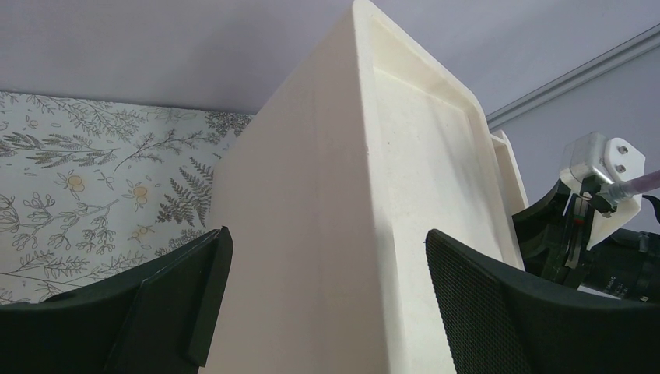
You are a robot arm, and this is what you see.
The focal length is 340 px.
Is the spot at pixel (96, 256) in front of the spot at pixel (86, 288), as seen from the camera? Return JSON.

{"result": false}

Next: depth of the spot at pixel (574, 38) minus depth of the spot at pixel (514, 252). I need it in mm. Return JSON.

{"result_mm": 245}

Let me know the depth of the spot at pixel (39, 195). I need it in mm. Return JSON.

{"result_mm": 310}

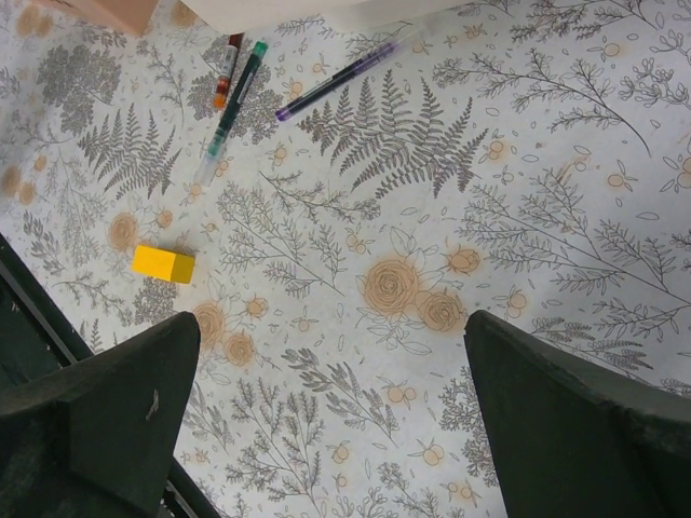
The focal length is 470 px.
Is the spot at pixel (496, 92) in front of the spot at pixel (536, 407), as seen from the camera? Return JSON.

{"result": false}

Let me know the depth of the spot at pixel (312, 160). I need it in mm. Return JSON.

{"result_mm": 391}

